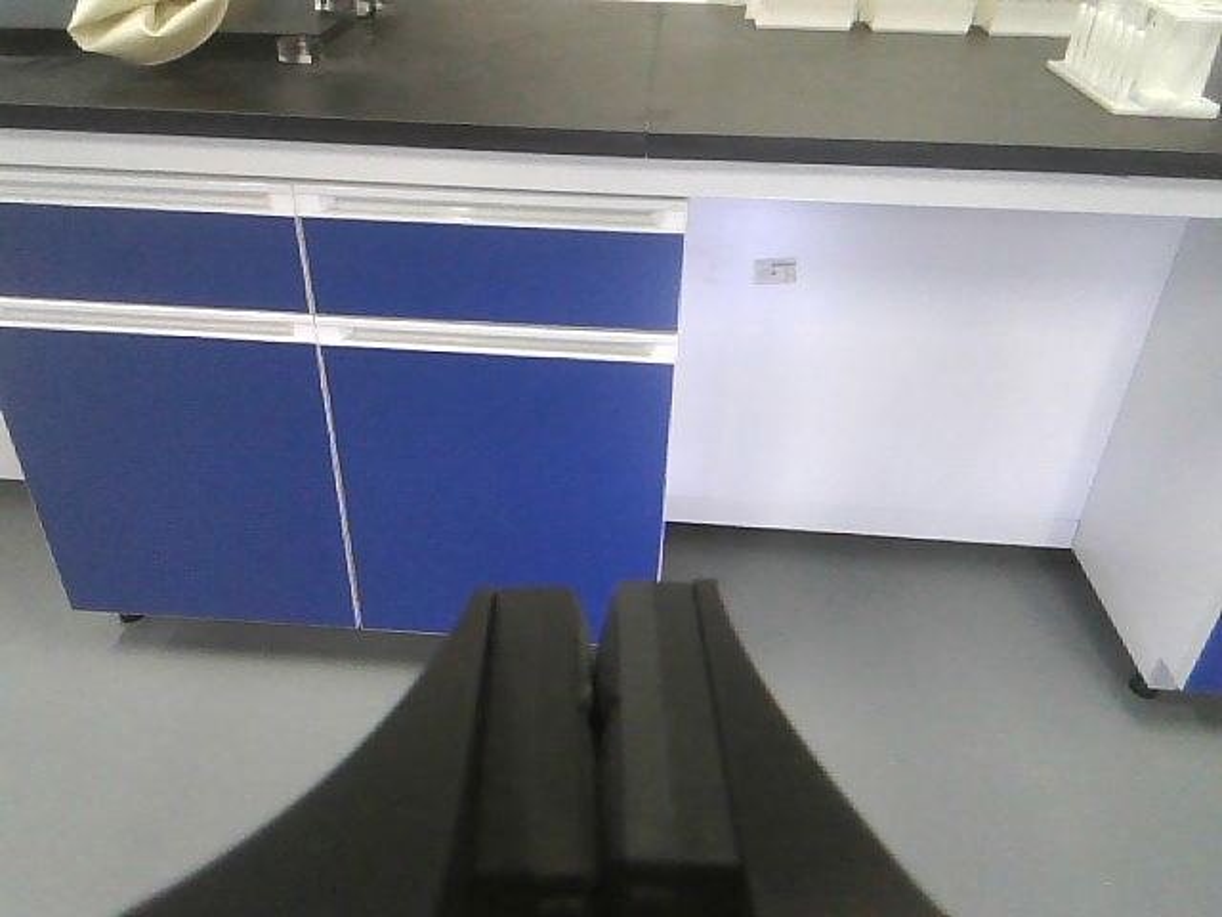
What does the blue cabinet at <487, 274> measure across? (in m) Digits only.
0.103

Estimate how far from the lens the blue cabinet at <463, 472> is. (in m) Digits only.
1.097

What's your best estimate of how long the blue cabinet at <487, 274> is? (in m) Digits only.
0.379

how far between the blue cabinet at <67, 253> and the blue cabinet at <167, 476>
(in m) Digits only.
0.287

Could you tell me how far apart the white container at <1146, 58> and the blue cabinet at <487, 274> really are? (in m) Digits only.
0.677

